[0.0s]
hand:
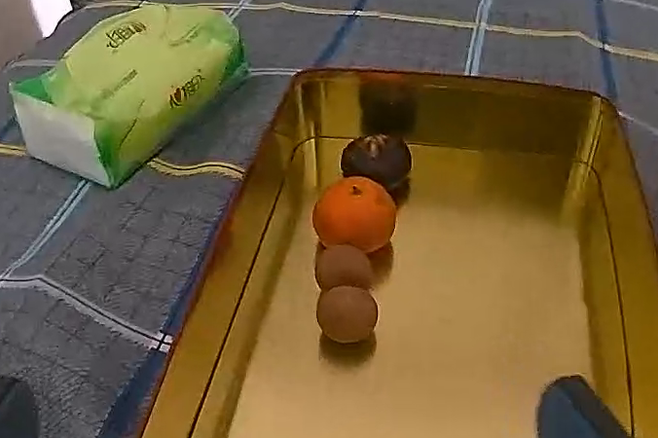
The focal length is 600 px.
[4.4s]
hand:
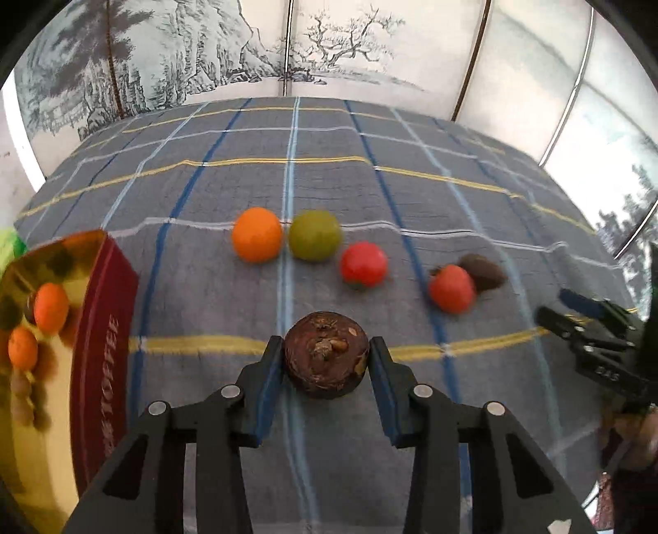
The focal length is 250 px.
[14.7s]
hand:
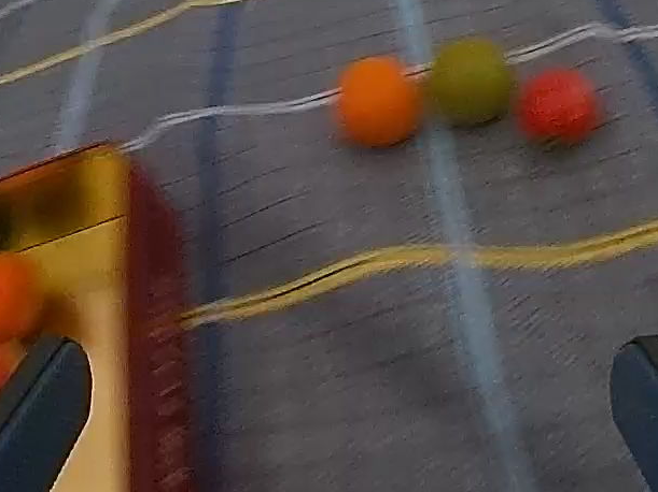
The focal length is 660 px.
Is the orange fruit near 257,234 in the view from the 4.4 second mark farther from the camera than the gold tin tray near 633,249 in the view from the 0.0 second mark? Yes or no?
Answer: no
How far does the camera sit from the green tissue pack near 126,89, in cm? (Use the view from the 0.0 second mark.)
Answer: approx. 33.1 centimetres
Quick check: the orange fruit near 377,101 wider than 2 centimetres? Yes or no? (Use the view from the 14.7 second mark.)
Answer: yes
